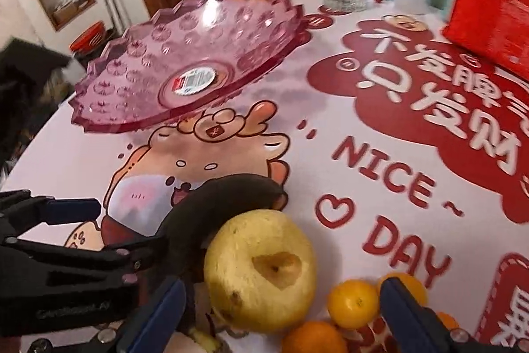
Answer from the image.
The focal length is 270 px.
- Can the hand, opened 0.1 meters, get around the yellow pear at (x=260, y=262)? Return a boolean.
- True
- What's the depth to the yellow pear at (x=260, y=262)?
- Depth: 13.6 centimeters.
